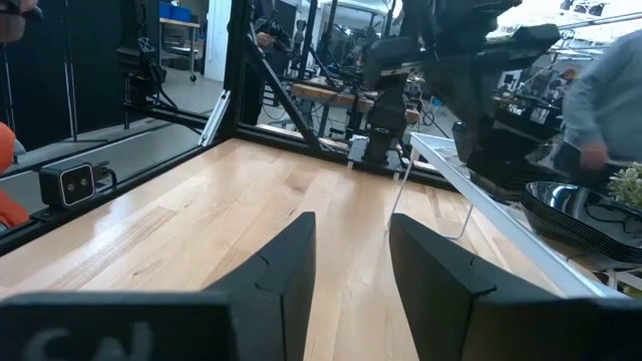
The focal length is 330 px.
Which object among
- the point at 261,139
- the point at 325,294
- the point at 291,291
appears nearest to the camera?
the point at 291,291

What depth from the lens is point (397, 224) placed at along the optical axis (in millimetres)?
98

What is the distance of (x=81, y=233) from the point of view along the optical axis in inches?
14.34

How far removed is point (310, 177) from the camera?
25.72 inches

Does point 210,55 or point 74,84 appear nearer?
point 74,84

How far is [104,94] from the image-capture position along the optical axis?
1965 mm

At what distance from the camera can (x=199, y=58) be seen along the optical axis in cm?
376.0

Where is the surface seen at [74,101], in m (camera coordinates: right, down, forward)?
(-1.392, -0.452, 1.818)

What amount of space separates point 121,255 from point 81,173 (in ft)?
0.41

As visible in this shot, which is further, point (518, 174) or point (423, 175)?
point (423, 175)

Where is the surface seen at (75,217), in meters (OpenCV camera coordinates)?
(-0.301, 0.043, 0.395)

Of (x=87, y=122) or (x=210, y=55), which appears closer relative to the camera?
(x=87, y=122)

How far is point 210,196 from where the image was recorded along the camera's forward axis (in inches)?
19.77

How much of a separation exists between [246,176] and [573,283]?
50.4 centimetres

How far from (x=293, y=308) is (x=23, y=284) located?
34.2 centimetres

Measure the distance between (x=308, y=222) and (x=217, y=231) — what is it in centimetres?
35.2

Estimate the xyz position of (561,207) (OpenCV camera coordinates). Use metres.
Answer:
(0.171, 0.018, 0.230)

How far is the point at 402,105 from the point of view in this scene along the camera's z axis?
0.68 metres

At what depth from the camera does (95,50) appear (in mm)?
1847

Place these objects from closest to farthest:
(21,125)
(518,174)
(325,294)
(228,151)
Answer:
(518,174) → (325,294) → (228,151) → (21,125)

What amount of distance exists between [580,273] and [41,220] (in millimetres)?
499

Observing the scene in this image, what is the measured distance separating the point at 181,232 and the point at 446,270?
39.2cm

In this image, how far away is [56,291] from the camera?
28.4 cm
